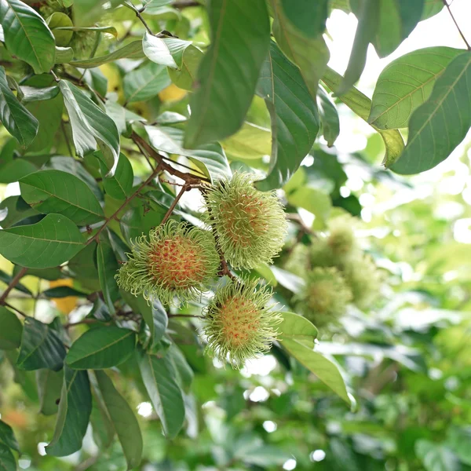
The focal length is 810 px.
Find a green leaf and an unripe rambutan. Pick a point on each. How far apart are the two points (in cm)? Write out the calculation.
Green leaf: at (286, 118), depth ≈ 44.4 cm
Unripe rambutan: at (170, 264), depth ≈ 50.7 cm
Offset in the image plane ≈ 10.7 cm
Depth offset = 50.7 - 44.4 = 6.3 cm
Straight-line distance = √(offset in the image plane² + depth offset²) = √(10.7² + 6.3²) = 12.4 cm
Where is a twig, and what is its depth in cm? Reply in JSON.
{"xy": [125, 204], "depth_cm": 52.9}
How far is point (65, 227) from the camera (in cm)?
50.7
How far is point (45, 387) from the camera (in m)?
0.626
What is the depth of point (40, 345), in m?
0.568
